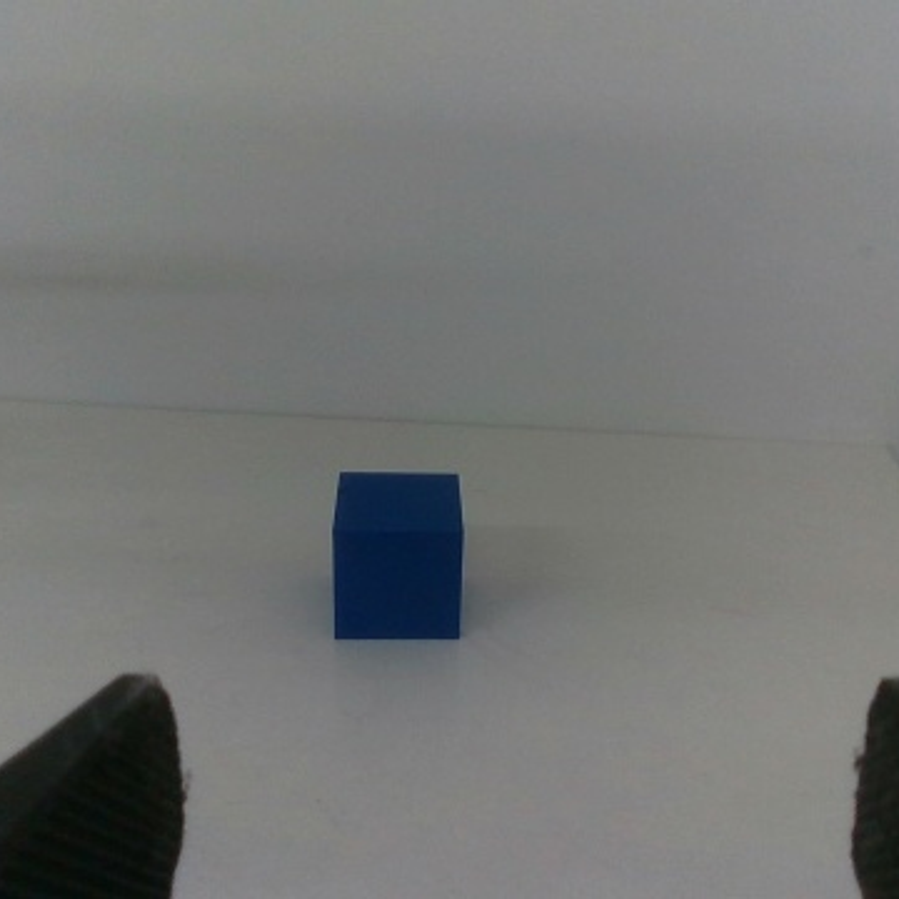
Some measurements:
(1) What distance is the blue cube from the robot's fingertips (millimetres)? Return JSON.
Solution: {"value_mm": 317}
